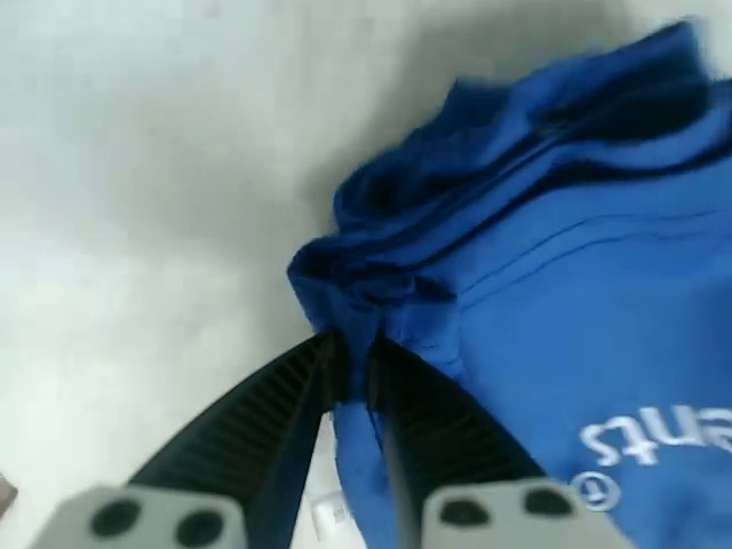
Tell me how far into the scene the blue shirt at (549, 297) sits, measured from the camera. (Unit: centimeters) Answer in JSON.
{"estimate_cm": 13.2}
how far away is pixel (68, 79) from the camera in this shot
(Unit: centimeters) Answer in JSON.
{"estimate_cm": 13.0}
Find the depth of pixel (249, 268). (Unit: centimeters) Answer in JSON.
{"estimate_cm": 14.9}
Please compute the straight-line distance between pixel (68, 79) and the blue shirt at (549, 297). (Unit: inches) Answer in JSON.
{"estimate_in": 5.3}
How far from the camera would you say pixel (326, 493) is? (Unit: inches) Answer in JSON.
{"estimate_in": 7.2}
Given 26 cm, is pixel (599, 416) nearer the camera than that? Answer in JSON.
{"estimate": true}
